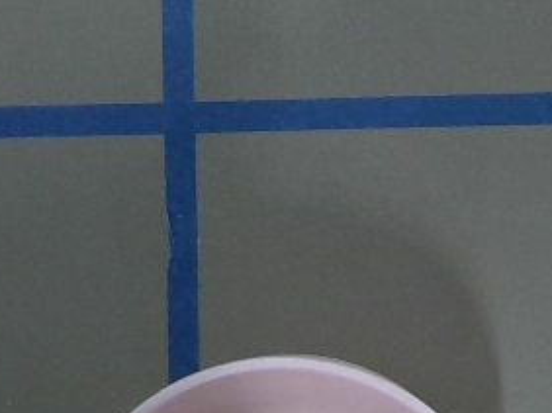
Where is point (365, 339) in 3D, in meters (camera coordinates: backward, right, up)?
(-0.290, 0.029, -0.043)

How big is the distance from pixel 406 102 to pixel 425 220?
0.038 metres

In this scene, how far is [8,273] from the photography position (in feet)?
0.991

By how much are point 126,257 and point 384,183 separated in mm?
87

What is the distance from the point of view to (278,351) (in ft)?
0.963

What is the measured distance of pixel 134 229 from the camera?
0.971 feet

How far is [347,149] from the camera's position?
11.23 inches

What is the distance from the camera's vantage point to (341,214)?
287 mm

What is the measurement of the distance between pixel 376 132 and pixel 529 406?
0.100 meters

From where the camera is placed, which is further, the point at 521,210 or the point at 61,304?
the point at 61,304

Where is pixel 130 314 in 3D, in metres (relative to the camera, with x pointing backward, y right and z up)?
(-0.298, -0.047, -0.035)

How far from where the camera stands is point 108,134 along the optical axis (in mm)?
294

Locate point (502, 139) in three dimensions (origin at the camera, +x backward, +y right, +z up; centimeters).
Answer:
(-27.9, 7.1, 2.1)

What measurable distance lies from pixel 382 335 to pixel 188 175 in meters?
0.080

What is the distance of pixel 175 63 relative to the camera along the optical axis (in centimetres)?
29.0

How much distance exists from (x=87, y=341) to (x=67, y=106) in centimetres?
7.6

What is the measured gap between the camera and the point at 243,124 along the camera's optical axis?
0.289m

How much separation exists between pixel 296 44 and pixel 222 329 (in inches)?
3.73

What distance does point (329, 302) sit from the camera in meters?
0.290
